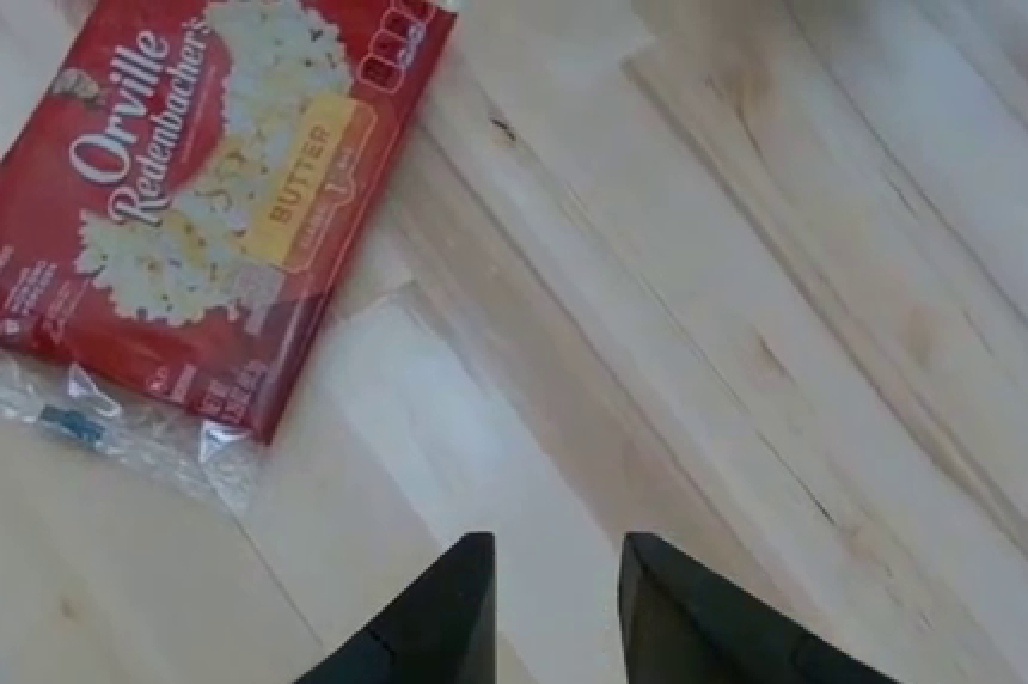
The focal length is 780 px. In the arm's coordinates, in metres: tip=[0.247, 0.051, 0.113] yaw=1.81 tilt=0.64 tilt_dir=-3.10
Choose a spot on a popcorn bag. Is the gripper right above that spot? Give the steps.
Popcorn bag: at (120, 302)
Going straight down, the gripper lands at: (459, 606)
Error right in the image ~ -0.099 m
Error up in the image ~ 0.081 m
Image right, in the arm's axes = (cos(yaw), sin(yaw)) = (cos(1.81), sin(1.81)) = (-0.237, 0.972)
Image up, in the arm's axes = (-sin(yaw), cos(yaw)) = (-0.972, -0.237)
Move = error right * image right + error up * image up = -0.099 * (-0.237, 0.972) + 0.081 * (-0.972, -0.237) = (-0.055, -0.115) m
Goal = tip + move = (0.247, 0.051) + (-0.055, -0.115) = (0.192, -0.064) m
Length of the move = sqrt((-0.055)**2 + (-0.115)**2) = 0.127 m
Lined up (within 0.02 m)? 0.127 >= 0.02, so no
